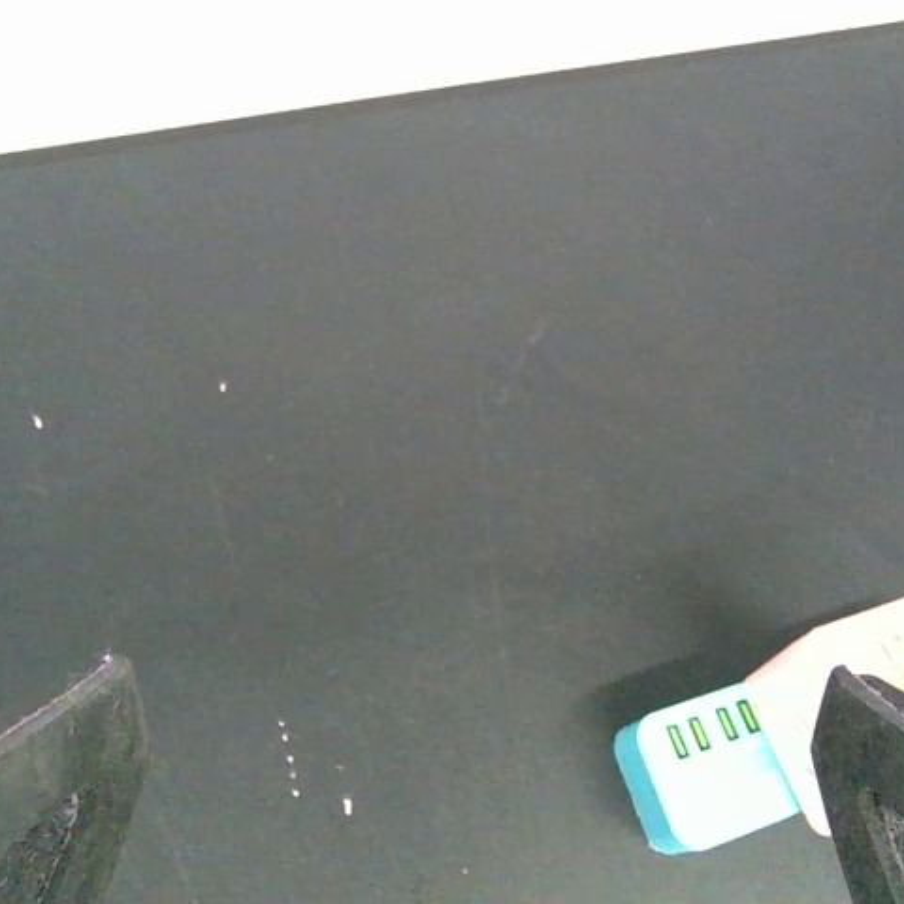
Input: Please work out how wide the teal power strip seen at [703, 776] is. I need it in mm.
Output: 55 mm.
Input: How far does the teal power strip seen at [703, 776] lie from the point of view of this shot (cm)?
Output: 27 cm.
